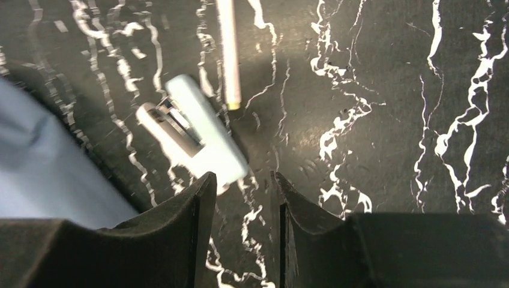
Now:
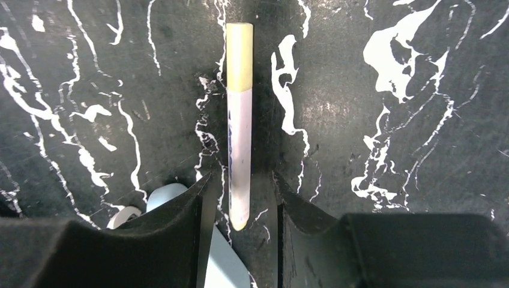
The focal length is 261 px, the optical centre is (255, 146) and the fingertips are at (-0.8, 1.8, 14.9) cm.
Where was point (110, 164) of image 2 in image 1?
[140, 69]
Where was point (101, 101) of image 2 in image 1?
[135, 18]
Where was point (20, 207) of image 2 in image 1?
[74, 118]
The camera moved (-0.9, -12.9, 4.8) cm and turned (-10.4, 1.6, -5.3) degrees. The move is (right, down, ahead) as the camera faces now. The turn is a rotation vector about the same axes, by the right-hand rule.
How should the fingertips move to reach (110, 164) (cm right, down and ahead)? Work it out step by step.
Same point in image 1: (140, 69)
Lens distortion: small
Corrected for the turn = (140, 69) rotated by (10.4, -1.6, 5.3) degrees = (132, 1)
Disparity in y = 1 - 164 = -163 px
Pixels from centre = 1 - 146 = -145 px
Depth = (focal length · move down - pixels from centre · move ahead) / disparity = (261 · (-12.9) - (-145) · 4.8) / (-163) = (-3366.9 - (-696)) / (-163) = -2670.9 / (-163) = 16.4 cm
Right of the camera = (x - centre x) · depth / focal length = (110 - 255) · 16.4 / 261 = -9.1 cm
Down from the camera = (y - centre y) · depth / focal length = (164 - 146) · 16.4 / 261 = 1.1 cm
From the fingertips = (right, down, depth) - fingertips = (-9.1, 1.1, 16.4) - (-0.8, 1.8, 14.9) = (-8.3, -0.7, 1.5) cm
Between the fingers? no
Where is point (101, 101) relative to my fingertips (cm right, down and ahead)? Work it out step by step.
Same point in image 1: (135, 18)
Lens distortion: small
Corrected for the turn = (135, 18) rotated by (10.4, -1.6, 5.3) degrees = (127, -63)
Disparity in y = -63 - 101 = -164 px
Pixels from centre = -63 - 146 = -209 px
Depth = (focal length · move down - pixels from centre · move ahead) / disparity = (261 · (-12.9) - (-209) · 4.8) / (-164) = (-3366.9 - (-1003.2)) / (-164) = -2363.7 / (-164) = 14.4 cm
Right of the camera = (x - centre x) · depth / focal length = (101 - 255) · 14.4 / 261 = -8.5 cm
Down from the camera = (y - centre y) · depth / focal length = (101 - 146) · 14.4 / 261 = -2.5 cm
From the fingertips = (right, down, depth) - fingertips = (-8.5, -2.5, 14.4) - (-0.8, 1.8, 14.9) = (-7.7, -4.3, -0.5) cm
Between the fingers? no
